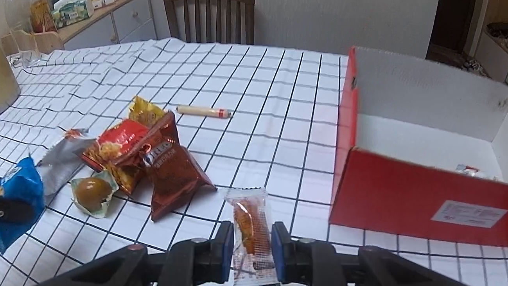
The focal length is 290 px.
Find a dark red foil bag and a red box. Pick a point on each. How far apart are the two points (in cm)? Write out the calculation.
Dark red foil bag: at (175, 174), depth ≈ 29.7 cm
Red box: at (412, 118), depth ≈ 39.9 cm
Offset across the image ≈ 33.5 cm
Depth offset = 39.9 - 29.7 = 10.2 cm
Total distance = √(offset across the image² + depth offset²) = √(33.5² + 10.2²) = 35.0 cm
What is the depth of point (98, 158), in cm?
32.4
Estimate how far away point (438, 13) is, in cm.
218.0
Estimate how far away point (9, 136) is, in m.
0.43
